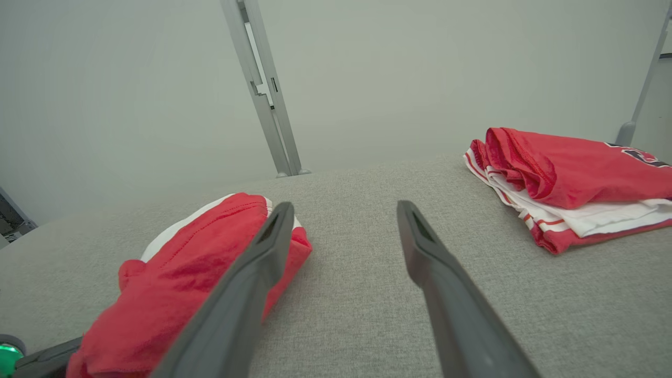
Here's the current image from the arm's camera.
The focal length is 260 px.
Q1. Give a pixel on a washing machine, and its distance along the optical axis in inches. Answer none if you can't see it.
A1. none

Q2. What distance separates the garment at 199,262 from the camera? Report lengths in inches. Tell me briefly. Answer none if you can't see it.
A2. The camera is 6.5 inches from the garment at 199,262.

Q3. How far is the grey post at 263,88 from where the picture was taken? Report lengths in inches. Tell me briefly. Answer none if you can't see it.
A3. It's roughly 26.6 inches from the lens.

